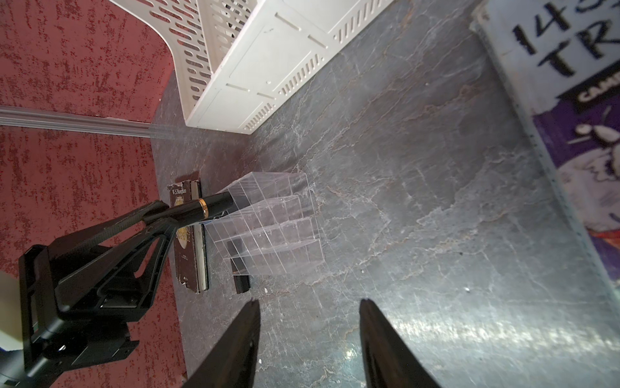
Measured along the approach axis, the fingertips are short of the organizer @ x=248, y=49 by 145 mm.
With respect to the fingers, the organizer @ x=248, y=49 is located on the left.
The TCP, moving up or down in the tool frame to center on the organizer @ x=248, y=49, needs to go 104 mm up.
